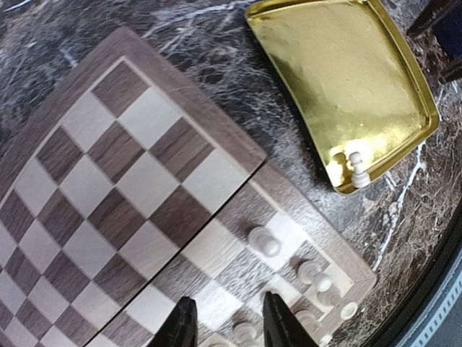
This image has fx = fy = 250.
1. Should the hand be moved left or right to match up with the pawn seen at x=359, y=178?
Right.
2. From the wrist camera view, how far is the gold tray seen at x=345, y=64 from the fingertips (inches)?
Around 8.4 inches.
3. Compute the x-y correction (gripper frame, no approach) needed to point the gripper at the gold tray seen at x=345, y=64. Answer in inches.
Right: 4.2 inches, then up: 3.9 inches.
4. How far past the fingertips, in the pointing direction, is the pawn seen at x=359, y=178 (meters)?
Around 0.098 meters.
